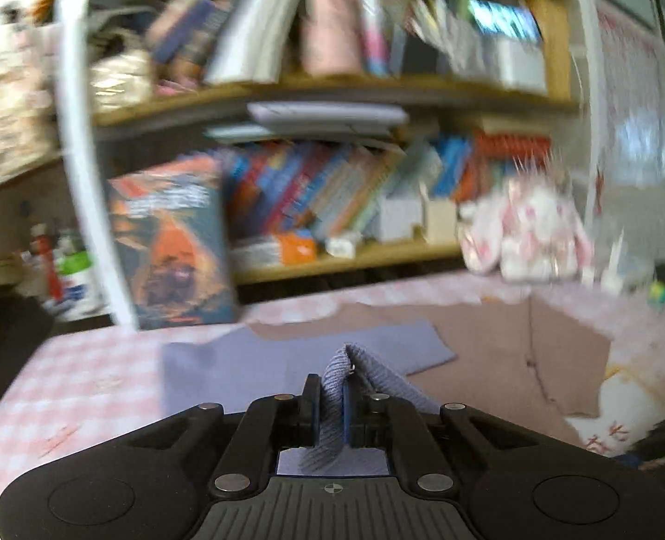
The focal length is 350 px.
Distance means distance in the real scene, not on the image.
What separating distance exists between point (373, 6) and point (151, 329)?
607mm

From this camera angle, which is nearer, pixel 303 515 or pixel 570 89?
pixel 303 515

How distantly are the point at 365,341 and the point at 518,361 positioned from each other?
0.18m

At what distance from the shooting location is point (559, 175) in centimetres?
59.6

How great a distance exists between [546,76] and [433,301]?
0.49m

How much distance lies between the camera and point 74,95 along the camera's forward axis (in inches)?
13.70

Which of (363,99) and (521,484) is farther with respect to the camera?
(363,99)

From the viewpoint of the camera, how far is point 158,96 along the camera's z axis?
1.330 feet

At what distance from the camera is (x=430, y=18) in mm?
436

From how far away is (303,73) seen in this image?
44.2 cm

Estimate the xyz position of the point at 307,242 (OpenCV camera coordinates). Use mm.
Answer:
(-39, -44, 551)

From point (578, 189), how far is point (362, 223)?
1.635ft

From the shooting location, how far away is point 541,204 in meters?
0.48

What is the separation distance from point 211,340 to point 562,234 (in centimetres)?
56.0

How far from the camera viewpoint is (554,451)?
0.193 feet

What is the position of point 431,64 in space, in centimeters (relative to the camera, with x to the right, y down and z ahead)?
(14.8, -31.6, 44.6)

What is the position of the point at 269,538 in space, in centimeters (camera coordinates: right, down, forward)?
(-1.0, 4.2, 4.2)

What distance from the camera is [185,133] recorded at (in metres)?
0.64

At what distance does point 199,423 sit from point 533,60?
682 millimetres

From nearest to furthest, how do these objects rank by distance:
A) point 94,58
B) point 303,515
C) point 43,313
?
point 303,515, point 94,58, point 43,313

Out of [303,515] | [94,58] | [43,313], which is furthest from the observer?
[43,313]

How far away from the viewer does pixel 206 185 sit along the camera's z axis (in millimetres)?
432

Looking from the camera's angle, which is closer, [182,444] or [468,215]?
[182,444]
